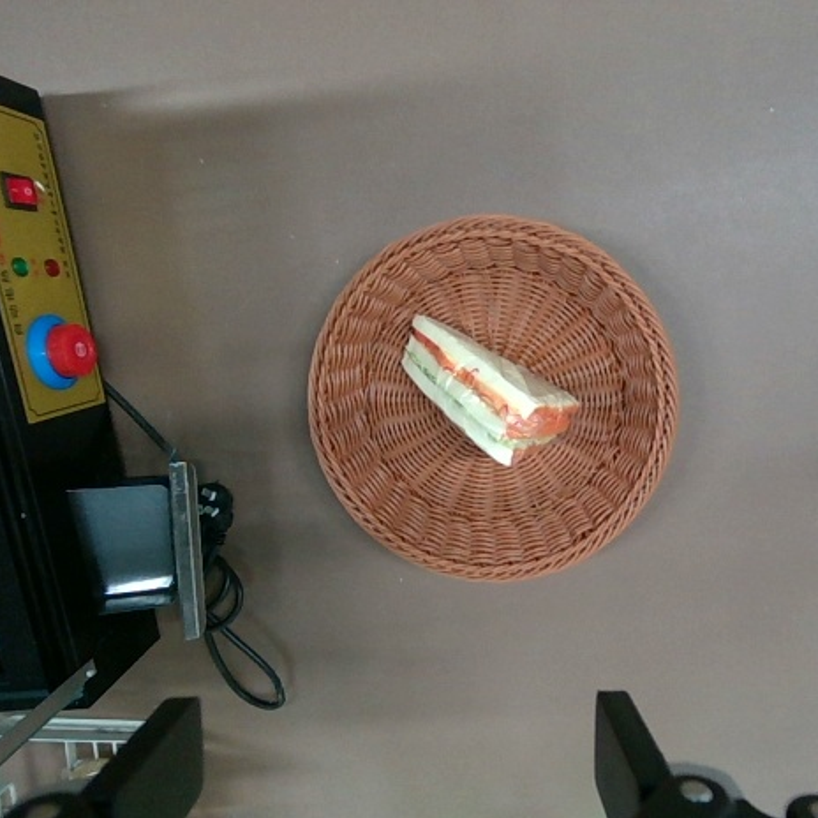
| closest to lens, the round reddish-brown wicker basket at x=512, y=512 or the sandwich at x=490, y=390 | sandwich |
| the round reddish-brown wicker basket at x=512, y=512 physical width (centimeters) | 29 |
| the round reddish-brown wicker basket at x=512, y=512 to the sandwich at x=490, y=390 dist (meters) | 0.15 |
